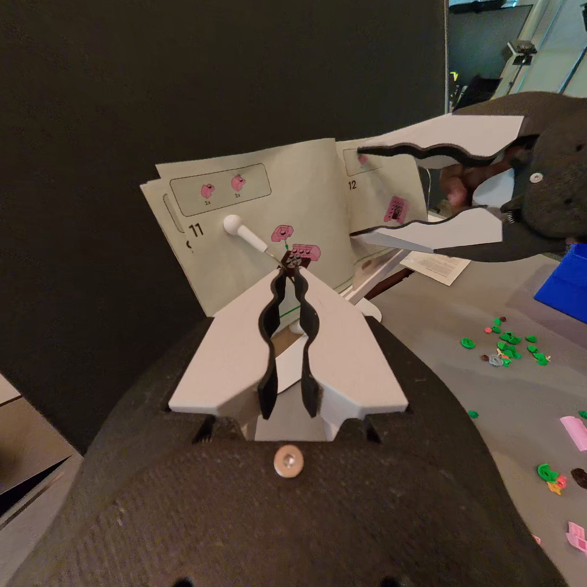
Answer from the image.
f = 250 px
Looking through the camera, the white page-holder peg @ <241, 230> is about 5.2 inches away.
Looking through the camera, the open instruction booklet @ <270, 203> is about 5.7 inches away.
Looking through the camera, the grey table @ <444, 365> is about 12.5 inches away.
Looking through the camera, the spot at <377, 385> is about 2.8 inches away.
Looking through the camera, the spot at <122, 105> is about 3.8 inches away.
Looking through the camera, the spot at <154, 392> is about 2.7 inches away.
